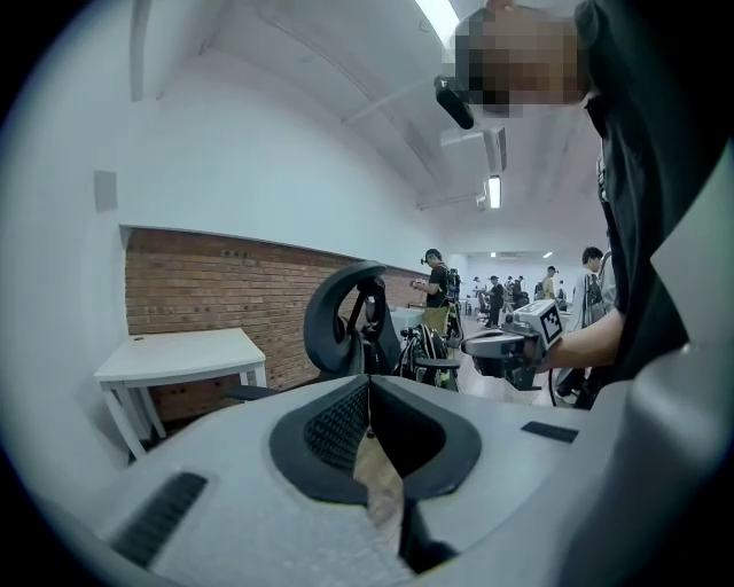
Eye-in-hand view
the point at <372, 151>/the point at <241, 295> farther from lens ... the point at <372, 151>
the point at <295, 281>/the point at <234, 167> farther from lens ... the point at <295, 281>
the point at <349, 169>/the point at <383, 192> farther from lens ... the point at <383, 192>
